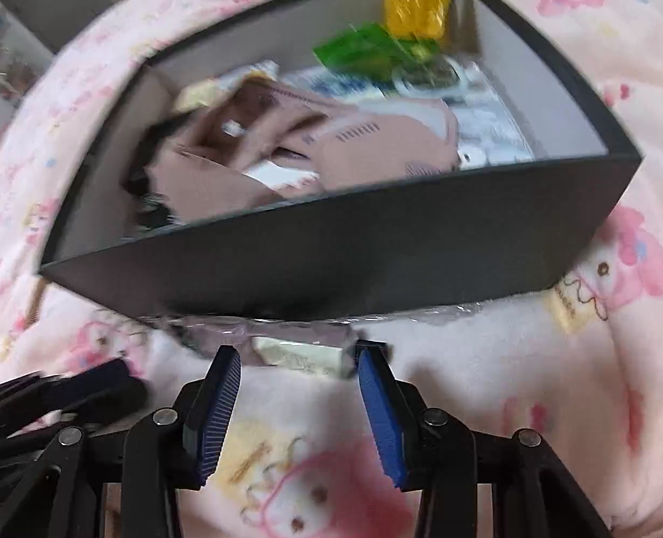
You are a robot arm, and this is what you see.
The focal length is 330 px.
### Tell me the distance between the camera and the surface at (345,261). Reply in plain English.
The range from the camera to the surface at (345,261) is 129 millimetres.

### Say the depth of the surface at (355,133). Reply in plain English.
Measured from the camera, the surface at (355,133) is 163 millimetres away.

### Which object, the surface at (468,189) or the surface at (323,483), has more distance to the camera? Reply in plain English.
Comparing the surface at (323,483) and the surface at (468,189), the more distant object is the surface at (323,483).

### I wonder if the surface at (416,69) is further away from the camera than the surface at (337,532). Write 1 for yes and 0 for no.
1

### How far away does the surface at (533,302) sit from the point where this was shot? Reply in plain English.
From the lens, the surface at (533,302) is about 158 millimetres away.

